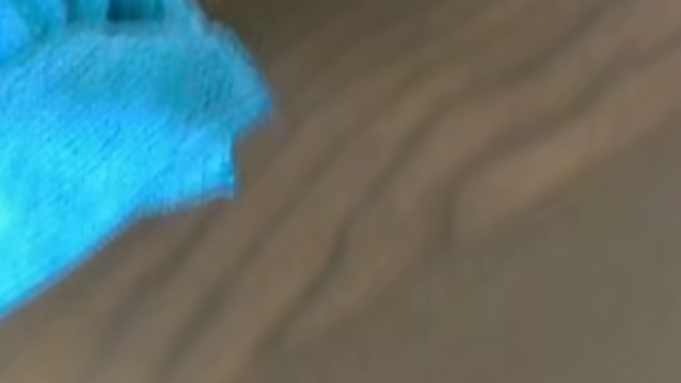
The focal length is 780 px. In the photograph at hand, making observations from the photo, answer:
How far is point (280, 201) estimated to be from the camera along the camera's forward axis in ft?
0.902

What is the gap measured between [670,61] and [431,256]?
108mm

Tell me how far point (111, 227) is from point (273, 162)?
6.1 centimetres

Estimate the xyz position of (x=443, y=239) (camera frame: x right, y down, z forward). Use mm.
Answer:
(35, 17, 277)

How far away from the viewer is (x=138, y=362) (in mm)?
260

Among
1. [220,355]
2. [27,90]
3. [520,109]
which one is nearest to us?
[27,90]

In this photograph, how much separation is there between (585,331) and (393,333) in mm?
64

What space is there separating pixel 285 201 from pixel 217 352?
2.28 inches

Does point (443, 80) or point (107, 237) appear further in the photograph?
point (443, 80)

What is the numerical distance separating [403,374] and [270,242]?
0.064 meters

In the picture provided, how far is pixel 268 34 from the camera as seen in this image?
28.7 cm

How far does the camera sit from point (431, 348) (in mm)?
269

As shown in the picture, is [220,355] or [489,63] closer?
[220,355]

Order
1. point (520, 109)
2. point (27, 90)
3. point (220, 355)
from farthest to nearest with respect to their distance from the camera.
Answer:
point (520, 109) → point (220, 355) → point (27, 90)

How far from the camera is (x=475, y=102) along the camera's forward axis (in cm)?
28.7

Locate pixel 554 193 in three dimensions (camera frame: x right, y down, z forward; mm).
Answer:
(72, 2, 283)

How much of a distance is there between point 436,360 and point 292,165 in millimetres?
83

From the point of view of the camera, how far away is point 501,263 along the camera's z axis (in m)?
0.277

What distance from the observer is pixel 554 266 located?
0.912 ft

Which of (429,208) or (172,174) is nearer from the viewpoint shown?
(172,174)

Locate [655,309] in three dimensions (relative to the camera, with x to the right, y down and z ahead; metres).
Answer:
(0.105, 0.041, 0.277)

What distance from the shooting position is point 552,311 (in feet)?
0.901

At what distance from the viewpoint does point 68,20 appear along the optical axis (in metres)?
0.253
